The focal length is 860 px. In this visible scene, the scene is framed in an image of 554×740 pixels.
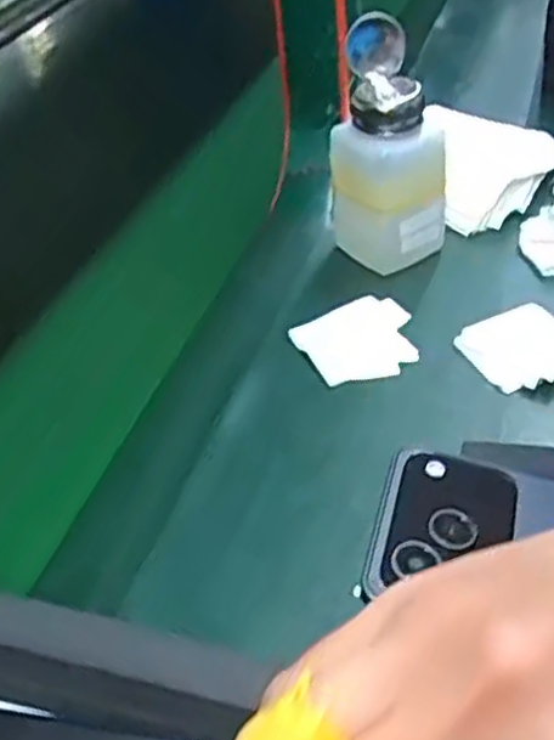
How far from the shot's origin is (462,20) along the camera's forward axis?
33.07 inches

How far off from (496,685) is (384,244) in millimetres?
368

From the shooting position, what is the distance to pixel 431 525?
0.305 metres

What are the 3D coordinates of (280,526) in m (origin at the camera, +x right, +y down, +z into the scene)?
(0.002, 0.071, 0.390)

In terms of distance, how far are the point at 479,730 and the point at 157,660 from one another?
161mm

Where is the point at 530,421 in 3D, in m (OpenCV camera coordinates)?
(0.123, 0.025, 0.412)

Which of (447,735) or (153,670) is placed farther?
(153,670)

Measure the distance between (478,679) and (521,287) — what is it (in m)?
0.353

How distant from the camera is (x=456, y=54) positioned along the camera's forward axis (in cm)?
71.2

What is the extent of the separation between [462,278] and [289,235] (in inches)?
5.26

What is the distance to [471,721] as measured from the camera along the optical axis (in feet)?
0.509

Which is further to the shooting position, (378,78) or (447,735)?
(378,78)

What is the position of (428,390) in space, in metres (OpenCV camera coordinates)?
(0.077, 0.011, 0.433)

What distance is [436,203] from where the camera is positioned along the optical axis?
19.60 inches

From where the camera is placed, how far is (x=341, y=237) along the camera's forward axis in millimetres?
529

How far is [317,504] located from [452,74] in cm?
44.9

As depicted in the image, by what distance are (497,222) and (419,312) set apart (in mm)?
110

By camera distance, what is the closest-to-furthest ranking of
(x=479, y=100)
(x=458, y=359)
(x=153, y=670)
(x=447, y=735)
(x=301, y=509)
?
(x=447, y=735), (x=153, y=670), (x=301, y=509), (x=458, y=359), (x=479, y=100)

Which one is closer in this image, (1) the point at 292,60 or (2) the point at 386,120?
(2) the point at 386,120

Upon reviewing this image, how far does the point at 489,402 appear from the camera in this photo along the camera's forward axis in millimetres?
422

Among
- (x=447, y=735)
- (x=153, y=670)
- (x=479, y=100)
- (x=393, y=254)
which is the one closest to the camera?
(x=447, y=735)

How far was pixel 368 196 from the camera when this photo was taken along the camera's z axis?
483mm

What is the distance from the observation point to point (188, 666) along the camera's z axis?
290mm
